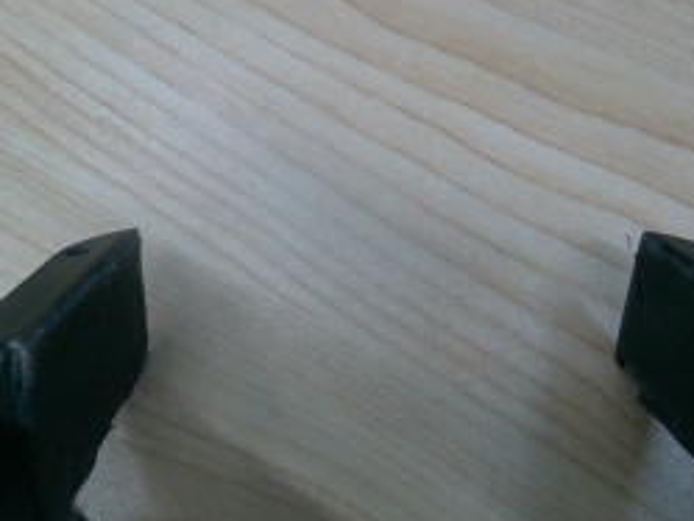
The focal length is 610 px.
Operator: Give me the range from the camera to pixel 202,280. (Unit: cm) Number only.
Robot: 11
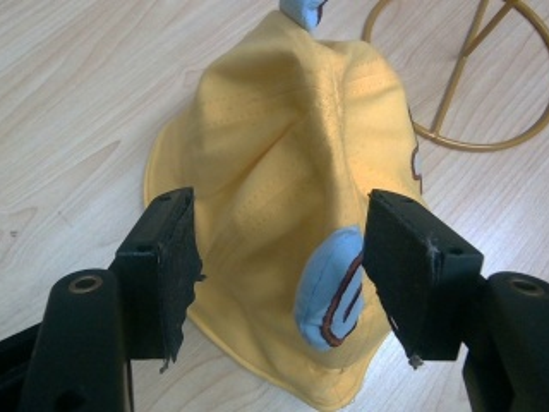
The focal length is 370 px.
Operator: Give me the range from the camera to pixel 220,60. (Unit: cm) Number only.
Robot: 18
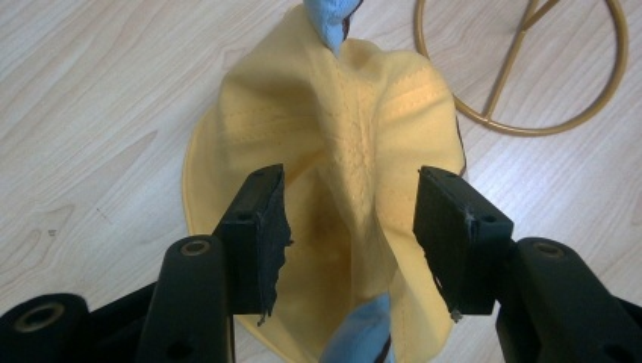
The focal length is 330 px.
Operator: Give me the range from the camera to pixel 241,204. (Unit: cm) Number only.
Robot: 8
